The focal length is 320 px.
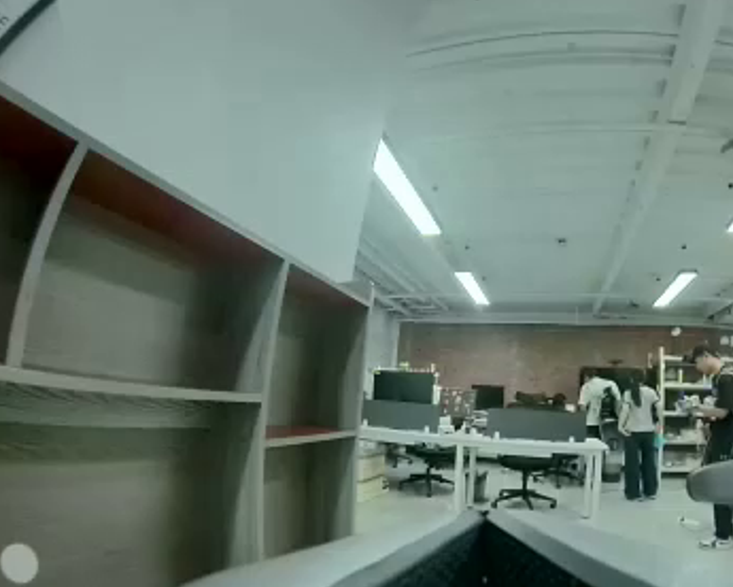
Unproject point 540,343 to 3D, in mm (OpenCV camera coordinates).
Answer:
(2640, 726, 4352)

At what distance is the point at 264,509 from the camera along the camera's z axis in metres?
0.566

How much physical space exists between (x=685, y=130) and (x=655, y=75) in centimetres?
38.9

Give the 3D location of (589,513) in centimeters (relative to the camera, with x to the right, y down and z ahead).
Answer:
(194.1, 203.3, 199.7)

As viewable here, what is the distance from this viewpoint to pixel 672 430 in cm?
280.6

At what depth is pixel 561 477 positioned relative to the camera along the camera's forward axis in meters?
3.218

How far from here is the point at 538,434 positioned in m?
2.051

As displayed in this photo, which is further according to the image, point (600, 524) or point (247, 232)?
point (600, 524)

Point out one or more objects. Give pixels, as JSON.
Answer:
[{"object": "shelf", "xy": [124, 328]}]

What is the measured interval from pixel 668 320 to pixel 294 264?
5.499 meters

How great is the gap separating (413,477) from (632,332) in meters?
3.918

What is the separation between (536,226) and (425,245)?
4.268 feet

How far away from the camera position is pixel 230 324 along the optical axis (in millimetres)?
546

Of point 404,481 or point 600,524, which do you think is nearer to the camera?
point 600,524

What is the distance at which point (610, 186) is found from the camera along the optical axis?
2127 millimetres

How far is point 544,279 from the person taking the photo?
409.8 cm

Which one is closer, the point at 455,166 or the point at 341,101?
the point at 341,101

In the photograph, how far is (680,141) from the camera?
1.456 metres
